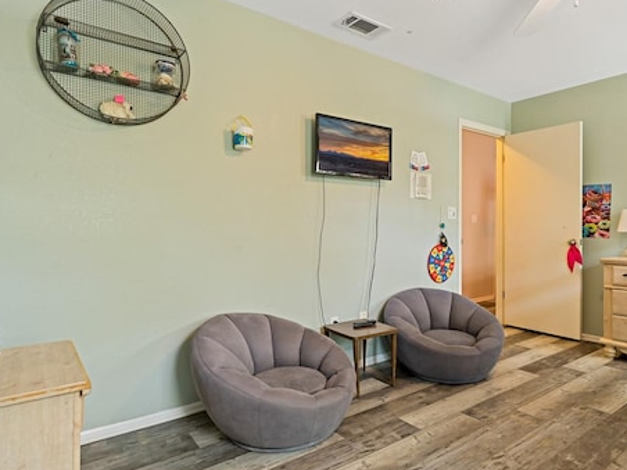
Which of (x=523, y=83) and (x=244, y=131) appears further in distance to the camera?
(x=523, y=83)

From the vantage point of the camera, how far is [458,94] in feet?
13.5

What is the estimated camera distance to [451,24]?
2.89 meters

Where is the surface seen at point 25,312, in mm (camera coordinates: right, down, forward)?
(-1477, 403, 2256)

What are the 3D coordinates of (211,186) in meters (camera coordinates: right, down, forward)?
(-0.66, -0.33, 2.74)

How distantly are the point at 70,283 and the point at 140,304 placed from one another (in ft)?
1.24

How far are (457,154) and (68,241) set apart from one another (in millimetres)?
3479

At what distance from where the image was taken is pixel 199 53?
2.69m

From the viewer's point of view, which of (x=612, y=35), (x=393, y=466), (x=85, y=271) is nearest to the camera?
(x=393, y=466)

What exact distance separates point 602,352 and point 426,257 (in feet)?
6.23

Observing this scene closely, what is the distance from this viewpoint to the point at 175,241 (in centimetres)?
263

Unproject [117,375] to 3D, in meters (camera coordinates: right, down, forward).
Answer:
(-1.13, 0.82, 2.47)

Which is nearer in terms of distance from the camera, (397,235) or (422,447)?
(422,447)

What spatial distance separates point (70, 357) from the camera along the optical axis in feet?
5.86

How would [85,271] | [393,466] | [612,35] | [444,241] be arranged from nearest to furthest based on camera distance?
[393,466] → [85,271] → [612,35] → [444,241]

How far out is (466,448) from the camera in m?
2.11

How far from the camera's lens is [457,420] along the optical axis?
2.42 meters

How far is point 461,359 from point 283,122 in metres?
2.21

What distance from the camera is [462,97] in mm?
4163

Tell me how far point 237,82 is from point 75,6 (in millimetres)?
945

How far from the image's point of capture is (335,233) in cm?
328

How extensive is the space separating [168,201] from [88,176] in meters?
0.44

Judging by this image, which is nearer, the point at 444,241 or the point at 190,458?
the point at 190,458
